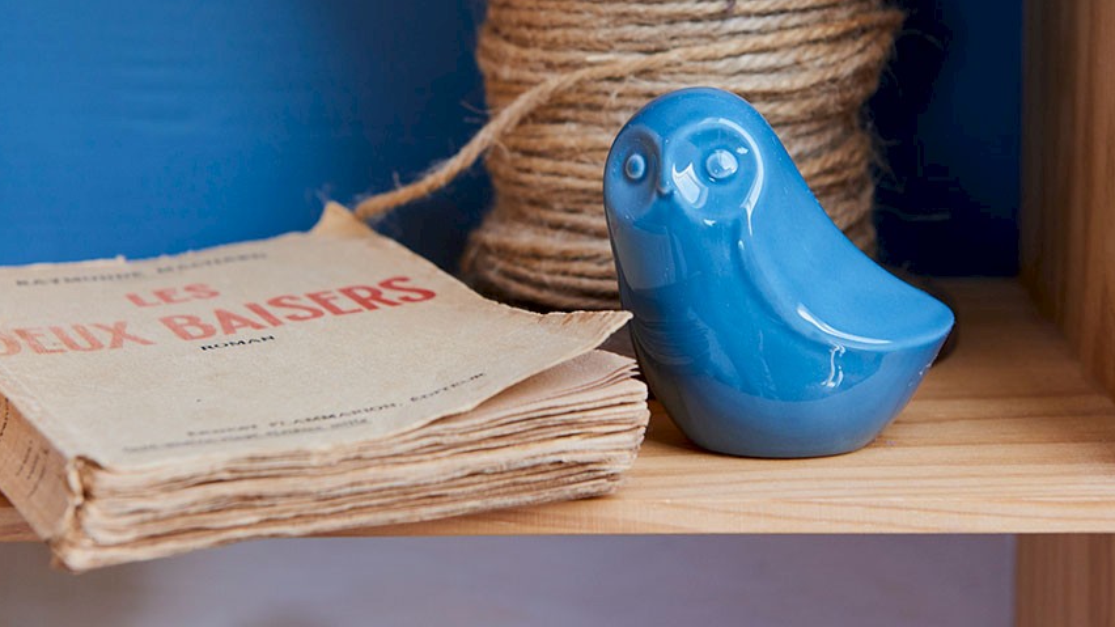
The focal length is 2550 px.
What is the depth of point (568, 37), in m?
0.682
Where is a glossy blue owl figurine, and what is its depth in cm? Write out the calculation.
Position in the image: (755, 287)
Edge pixels: (632, 117), (865, 444)
Apparent span = sqrt((865 - 632)^2 + (444 - 117)^2) = 402 px
True span ≈ 9.5 cm
Distance from the camera = focal length * true span / apparent span = 2550 * 9.5 / 402 = 60.3 cm
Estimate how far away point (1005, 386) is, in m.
0.670
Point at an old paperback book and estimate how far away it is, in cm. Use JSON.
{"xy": [261, 395], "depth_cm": 59.3}
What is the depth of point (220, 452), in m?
0.554
